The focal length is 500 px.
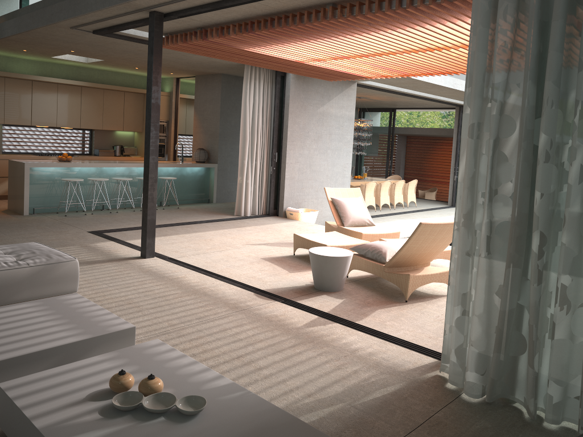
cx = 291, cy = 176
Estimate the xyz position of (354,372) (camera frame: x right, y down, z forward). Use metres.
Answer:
(0.42, 1.32, 3.36)

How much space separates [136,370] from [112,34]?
591 centimetres

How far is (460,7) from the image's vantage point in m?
4.50

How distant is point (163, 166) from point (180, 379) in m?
8.20

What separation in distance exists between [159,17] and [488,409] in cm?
517

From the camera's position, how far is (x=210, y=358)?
3455mm

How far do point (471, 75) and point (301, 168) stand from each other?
721 centimetres

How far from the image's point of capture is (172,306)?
14.6 ft

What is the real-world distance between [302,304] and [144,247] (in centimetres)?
236

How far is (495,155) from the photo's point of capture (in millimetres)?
3072

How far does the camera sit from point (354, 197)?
825 centimetres

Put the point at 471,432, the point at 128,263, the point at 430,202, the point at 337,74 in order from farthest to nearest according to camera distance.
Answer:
the point at 430,202 → the point at 337,74 → the point at 128,263 → the point at 471,432

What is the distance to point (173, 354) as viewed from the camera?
9.58 feet

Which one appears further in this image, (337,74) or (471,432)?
(337,74)

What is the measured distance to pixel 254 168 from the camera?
9.90 metres

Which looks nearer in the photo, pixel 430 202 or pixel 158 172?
pixel 158 172

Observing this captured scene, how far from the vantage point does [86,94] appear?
37.6 feet

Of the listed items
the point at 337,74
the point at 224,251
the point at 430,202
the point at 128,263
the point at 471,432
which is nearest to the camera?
the point at 471,432

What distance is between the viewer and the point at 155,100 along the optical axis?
6.00 metres

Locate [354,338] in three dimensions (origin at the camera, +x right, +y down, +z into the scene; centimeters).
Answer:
(49, 128, 395)

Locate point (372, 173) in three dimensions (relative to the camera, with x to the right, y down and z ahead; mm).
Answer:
(3105, -95, 19394)

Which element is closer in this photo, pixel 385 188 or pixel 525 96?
pixel 525 96

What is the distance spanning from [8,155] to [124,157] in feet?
8.05
